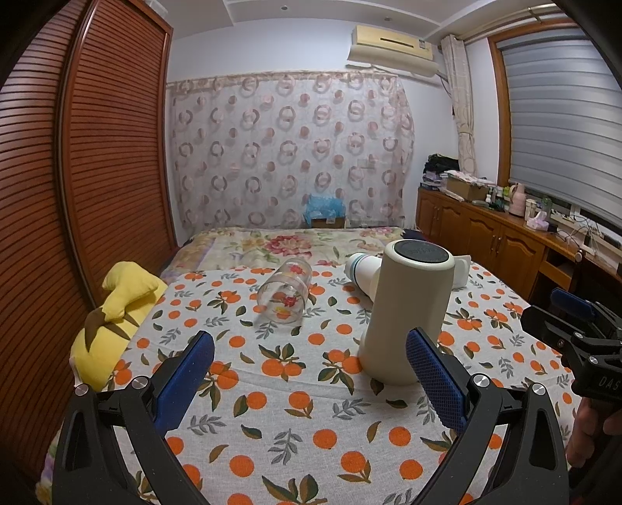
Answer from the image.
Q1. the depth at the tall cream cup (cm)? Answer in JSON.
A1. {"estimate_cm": 19}

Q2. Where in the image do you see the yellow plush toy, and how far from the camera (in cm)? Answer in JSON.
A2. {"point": [112, 322], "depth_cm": 39}

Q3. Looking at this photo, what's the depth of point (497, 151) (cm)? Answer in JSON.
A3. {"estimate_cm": 141}

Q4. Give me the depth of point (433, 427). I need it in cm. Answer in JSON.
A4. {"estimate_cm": 16}

